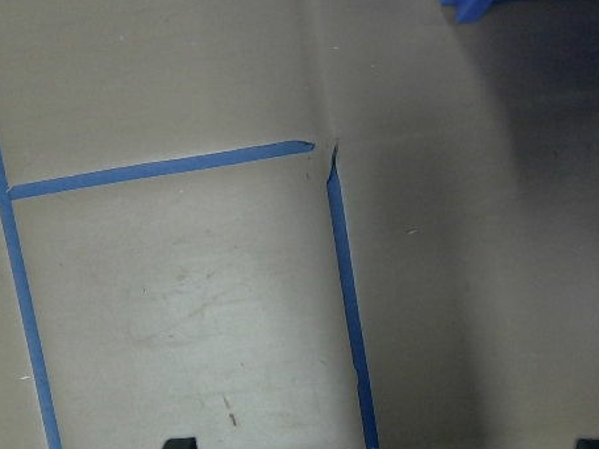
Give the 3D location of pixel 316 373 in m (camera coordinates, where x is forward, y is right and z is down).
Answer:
(0.453, 0.013, 0.112)

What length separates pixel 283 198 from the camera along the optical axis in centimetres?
44.7

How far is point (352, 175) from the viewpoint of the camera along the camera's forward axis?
1.456 feet

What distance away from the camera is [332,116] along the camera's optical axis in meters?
0.442

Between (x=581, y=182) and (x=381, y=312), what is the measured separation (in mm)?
173

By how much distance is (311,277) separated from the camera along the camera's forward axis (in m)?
0.449

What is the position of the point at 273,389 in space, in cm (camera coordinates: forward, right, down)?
(45.5, -2.0, 12.4)

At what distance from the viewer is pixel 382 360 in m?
0.450

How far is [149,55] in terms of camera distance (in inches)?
17.61

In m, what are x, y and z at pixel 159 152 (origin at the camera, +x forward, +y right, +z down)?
(0.451, -0.101, -0.052)

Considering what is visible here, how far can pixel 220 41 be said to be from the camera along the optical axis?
44.4 cm

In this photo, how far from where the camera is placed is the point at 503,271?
1.448 ft

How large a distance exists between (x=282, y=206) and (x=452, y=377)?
0.180 m

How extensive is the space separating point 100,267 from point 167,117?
12.1cm

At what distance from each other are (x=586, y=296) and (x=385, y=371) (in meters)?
0.159

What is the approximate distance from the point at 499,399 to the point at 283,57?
29.8cm

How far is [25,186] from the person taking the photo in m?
0.457

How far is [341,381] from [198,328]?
0.115 meters
